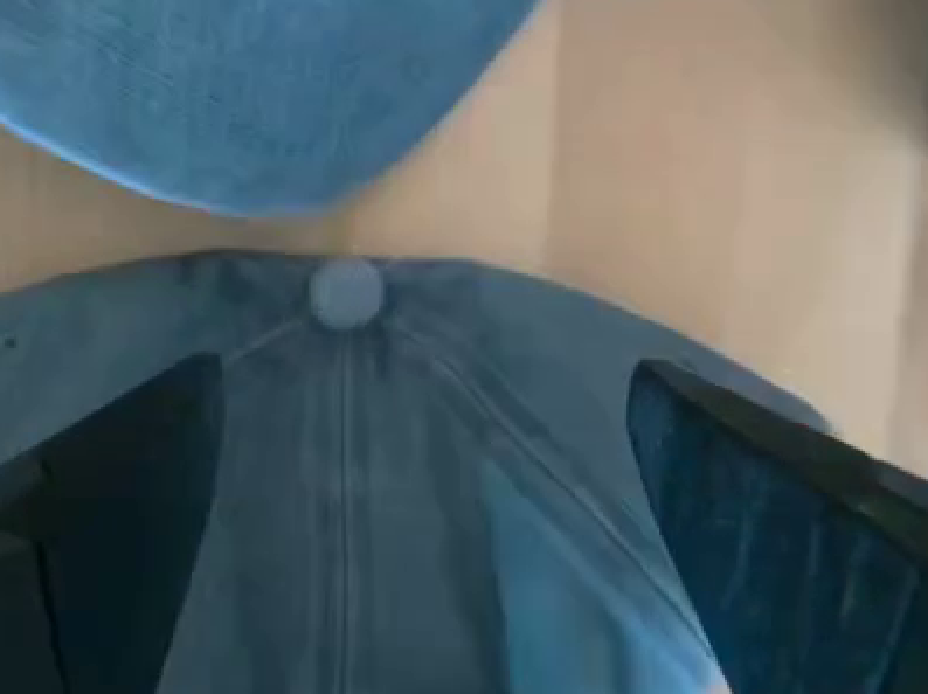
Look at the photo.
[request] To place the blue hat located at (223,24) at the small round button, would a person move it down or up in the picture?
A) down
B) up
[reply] A)
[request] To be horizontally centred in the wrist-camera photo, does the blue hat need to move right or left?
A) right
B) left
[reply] A)
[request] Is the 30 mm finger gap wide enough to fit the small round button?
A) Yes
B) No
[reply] A)
